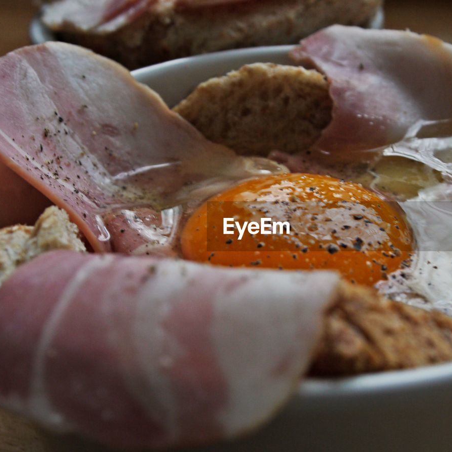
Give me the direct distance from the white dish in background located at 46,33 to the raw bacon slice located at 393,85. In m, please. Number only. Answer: 0.109
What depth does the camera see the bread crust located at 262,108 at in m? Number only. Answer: 0.219
